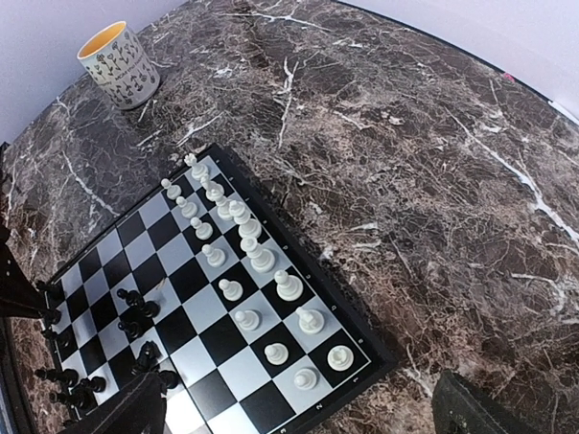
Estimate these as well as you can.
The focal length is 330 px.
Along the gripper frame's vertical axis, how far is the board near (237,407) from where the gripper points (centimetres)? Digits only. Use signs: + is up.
-12.3

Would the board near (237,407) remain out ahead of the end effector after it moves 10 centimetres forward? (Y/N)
N

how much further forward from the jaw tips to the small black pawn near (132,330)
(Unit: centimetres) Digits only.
12.5

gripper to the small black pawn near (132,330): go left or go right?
left

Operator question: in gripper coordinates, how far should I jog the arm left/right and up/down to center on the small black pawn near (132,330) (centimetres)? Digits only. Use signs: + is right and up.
(-14.2, -9.7)

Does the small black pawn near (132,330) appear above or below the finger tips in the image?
above

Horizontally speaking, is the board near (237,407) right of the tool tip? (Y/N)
N

